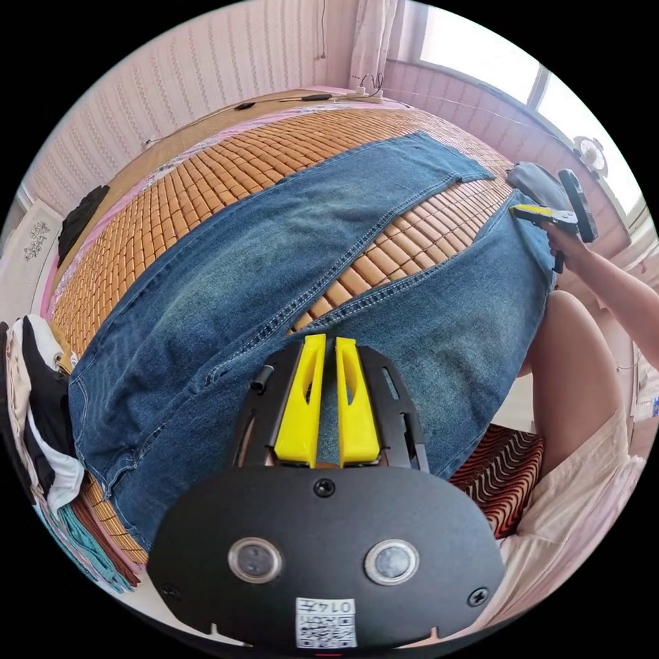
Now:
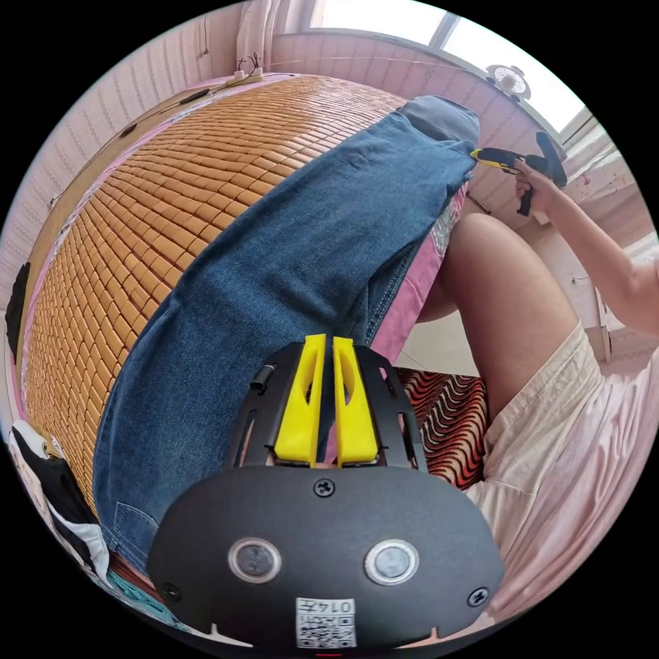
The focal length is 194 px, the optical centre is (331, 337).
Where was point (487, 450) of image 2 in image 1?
[529, 504]
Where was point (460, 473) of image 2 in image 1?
[502, 523]
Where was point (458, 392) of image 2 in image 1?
[519, 449]
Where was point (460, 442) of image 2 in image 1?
[510, 496]
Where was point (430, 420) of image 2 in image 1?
[488, 474]
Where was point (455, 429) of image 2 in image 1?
[509, 484]
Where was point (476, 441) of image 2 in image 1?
[523, 496]
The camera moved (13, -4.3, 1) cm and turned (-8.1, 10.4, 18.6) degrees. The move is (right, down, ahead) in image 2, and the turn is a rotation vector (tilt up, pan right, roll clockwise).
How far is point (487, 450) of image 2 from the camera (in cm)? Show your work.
Match in image 1: (529, 504)
Lens distortion: too large to triangulate
Estimated depth ≈ 22.8 cm
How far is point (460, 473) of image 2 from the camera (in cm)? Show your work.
Match in image 1: (502, 523)
Lens distortion: too large to triangulate
Estimated depth ≈ 23.4 cm
